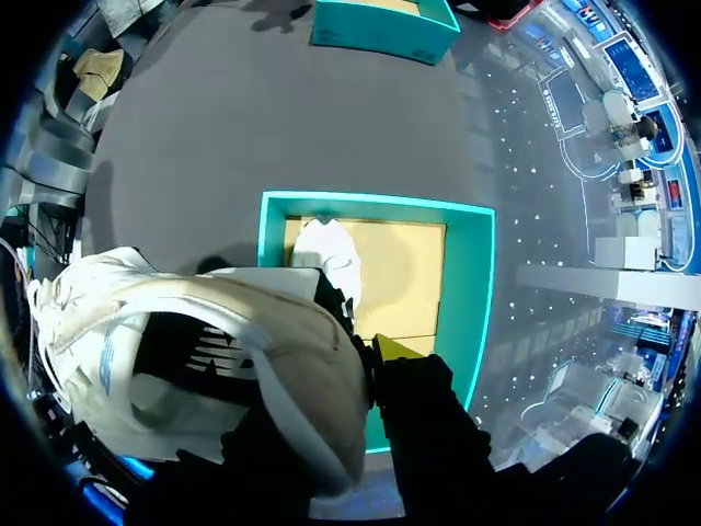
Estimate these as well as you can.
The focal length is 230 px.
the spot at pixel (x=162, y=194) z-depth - 0.327 m
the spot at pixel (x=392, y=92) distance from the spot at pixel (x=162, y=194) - 0.509 m
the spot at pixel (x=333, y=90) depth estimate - 0.379 m
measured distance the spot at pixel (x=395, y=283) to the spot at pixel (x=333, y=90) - 0.392 m
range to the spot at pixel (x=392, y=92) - 0.398 m
